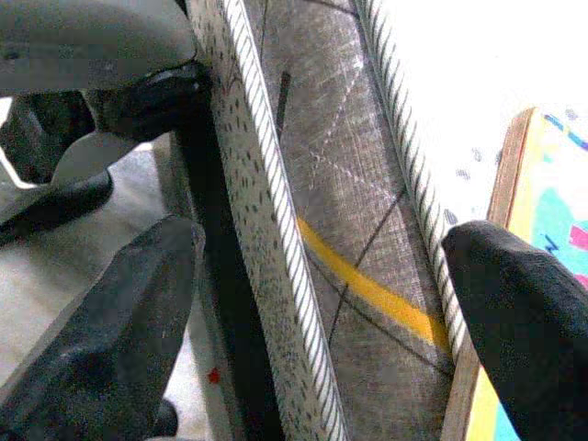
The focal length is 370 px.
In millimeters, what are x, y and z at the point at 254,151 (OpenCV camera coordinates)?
(-23, -37, 211)

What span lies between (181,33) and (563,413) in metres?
0.253

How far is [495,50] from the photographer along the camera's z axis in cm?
16.7

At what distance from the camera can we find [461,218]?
0.470 ft

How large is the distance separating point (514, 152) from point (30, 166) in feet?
1.211

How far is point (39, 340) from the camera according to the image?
0.187 ft

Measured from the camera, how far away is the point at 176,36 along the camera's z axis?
0.227 metres

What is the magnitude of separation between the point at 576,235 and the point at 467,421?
92 millimetres

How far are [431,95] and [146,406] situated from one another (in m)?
0.145

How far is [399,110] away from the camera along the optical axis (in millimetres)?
150

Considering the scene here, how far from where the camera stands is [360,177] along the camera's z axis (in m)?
0.162

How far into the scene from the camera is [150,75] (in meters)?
0.234

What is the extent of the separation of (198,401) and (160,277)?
1.735 feet

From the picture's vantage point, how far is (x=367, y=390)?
16.9 centimetres

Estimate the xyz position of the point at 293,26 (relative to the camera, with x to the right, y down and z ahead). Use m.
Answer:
(-0.001, -0.094, 0.183)

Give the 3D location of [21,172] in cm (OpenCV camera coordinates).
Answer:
(-24.4, -3.9, 33.0)

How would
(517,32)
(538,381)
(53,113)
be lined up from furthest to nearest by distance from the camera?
(53,113) → (517,32) → (538,381)

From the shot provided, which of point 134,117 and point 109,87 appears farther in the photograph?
point 134,117

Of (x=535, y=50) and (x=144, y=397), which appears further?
(x=535, y=50)

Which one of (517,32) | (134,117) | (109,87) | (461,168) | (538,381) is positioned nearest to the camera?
(538,381)

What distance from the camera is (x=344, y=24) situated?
162 millimetres

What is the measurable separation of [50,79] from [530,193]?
0.759ft

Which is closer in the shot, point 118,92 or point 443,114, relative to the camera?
point 443,114
